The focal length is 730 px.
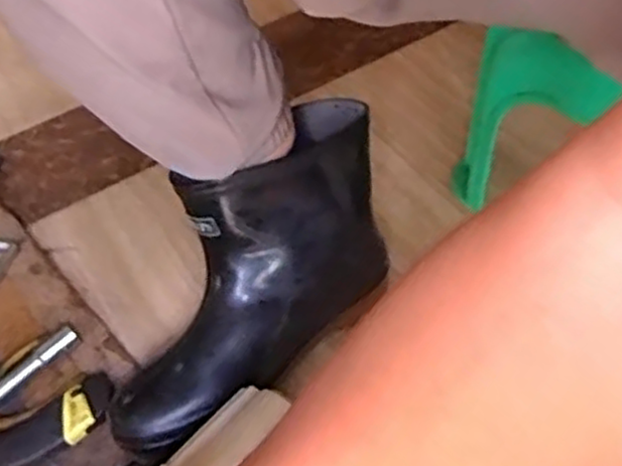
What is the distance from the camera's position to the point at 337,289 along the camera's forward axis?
1.836ft

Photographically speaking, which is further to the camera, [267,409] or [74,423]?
[74,423]

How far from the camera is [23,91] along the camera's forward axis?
2.874ft

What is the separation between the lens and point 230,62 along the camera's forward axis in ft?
1.393

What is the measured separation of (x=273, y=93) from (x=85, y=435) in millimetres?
292

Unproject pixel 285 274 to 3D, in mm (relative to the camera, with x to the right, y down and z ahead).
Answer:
(-18, 29, 526)

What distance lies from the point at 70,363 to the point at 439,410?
17.61 inches

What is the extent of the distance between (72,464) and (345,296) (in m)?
0.235

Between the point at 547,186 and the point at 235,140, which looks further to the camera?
the point at 235,140

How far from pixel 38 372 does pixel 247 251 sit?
0.216m

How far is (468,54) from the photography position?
30.53 inches

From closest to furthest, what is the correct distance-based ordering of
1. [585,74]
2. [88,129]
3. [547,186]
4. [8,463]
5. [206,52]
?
[547,186], [206,52], [585,74], [8,463], [88,129]

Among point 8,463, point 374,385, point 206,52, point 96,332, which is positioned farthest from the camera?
point 96,332

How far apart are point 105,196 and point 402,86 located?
33.6 centimetres

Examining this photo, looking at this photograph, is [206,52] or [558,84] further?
[558,84]

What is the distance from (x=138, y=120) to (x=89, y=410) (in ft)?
0.773

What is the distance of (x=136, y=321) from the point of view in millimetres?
638

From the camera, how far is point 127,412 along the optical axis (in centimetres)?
50.6

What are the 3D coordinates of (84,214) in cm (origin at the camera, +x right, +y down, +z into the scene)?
(-22.3, -1.8, 72.7)

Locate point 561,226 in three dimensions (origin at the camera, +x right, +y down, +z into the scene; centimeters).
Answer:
(6.8, -0.2, 20.0)

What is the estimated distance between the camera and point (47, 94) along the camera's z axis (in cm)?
86.4

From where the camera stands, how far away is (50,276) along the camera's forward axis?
67.3cm

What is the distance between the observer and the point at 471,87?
759mm
